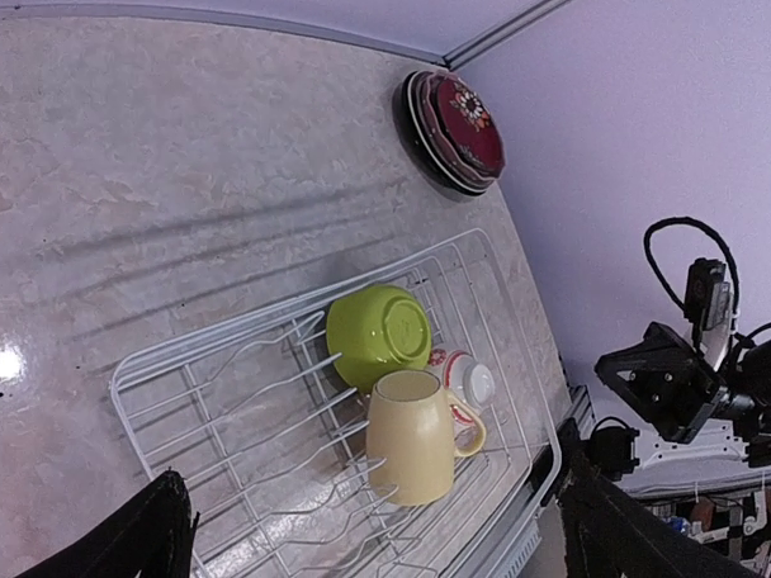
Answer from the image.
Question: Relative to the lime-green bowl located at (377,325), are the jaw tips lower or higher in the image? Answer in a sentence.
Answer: In the image, the jaw tips appear lower than the lime-green bowl located at (377,325).

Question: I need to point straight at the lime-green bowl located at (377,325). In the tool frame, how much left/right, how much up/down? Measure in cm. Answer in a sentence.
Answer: The gripper should go 0.7 cm to the right and 12.3 cm down.

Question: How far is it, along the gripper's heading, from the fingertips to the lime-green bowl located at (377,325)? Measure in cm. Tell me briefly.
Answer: About 26.7 cm, forward only.

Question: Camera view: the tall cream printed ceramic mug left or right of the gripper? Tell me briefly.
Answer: Pretty sure it's right.

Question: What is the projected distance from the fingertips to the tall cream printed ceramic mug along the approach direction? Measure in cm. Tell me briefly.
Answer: Something like 18.2 cm.

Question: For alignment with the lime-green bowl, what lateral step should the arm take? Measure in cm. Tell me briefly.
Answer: It comes to 0.7 cm to the right.

